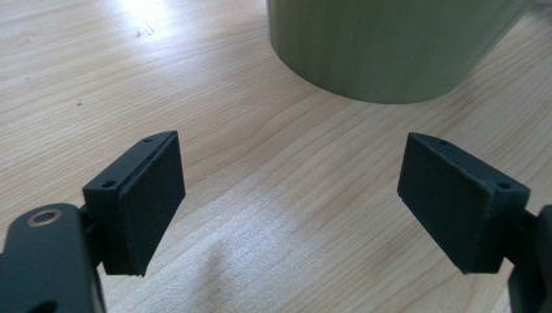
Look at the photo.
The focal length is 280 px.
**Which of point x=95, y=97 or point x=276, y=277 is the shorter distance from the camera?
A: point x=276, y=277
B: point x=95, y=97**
A

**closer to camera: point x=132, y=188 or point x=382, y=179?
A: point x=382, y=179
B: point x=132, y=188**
B

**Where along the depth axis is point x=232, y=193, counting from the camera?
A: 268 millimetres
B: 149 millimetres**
B

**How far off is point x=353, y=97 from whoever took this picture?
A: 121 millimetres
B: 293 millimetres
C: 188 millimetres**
C

